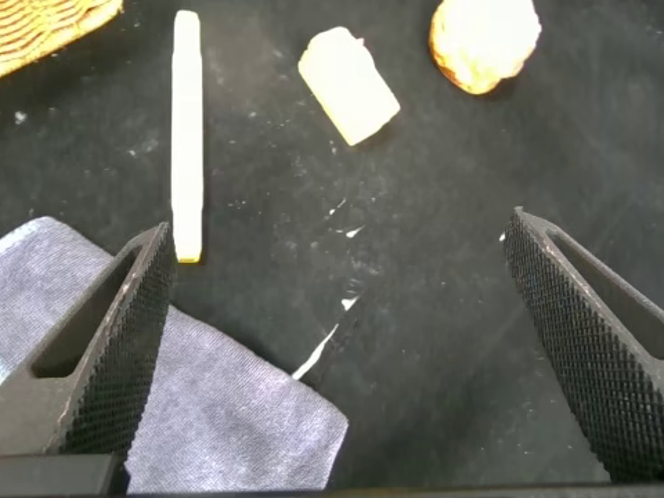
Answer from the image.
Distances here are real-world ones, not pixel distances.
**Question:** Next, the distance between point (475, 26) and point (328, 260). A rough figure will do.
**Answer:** Approximately 8 inches.

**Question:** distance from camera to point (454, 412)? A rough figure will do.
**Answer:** Maybe 11 inches.

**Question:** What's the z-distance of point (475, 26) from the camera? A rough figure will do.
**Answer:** I'd say 13 inches.

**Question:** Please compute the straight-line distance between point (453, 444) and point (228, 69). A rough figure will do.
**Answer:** The distance is about 11 inches.

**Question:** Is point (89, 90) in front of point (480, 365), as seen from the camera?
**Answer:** yes

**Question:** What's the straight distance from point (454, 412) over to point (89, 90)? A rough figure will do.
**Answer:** Best guess: 11 inches.

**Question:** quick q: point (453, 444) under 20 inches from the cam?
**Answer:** yes

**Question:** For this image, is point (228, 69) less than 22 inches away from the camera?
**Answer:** yes

